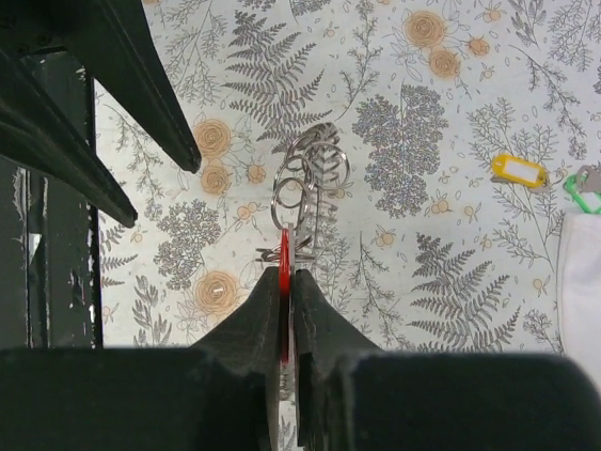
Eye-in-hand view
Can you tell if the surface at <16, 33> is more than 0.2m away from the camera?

No

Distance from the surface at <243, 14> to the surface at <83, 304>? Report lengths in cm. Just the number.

32.2

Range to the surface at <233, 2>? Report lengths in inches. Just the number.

16.6

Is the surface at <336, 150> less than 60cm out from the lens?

Yes

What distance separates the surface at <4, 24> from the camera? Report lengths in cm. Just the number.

14.1

